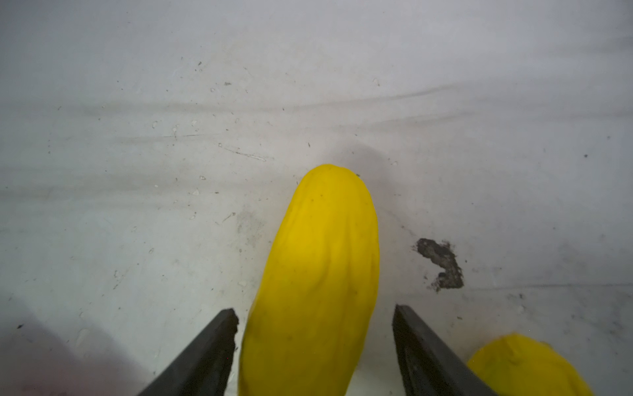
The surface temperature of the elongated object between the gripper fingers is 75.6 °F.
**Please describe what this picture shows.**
The picture shows a smooth, elongated yellow object between two dark gripper fingers, with part of another yellow object at the lower right, on a scuffed, pale grey surface.

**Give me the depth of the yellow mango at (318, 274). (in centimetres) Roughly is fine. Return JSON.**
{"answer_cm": 9}

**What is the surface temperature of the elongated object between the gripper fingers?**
Its surface temperature is 75.6 °F.

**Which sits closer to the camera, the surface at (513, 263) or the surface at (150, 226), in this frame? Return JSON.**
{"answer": "surface at (513, 263)"}

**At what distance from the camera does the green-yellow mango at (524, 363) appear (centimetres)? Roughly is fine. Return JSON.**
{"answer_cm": 9}

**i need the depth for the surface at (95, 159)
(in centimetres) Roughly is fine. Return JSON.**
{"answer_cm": 17}

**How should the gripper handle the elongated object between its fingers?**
It should close evenly on both sides of the object with gentle pressure and lift it slowly.

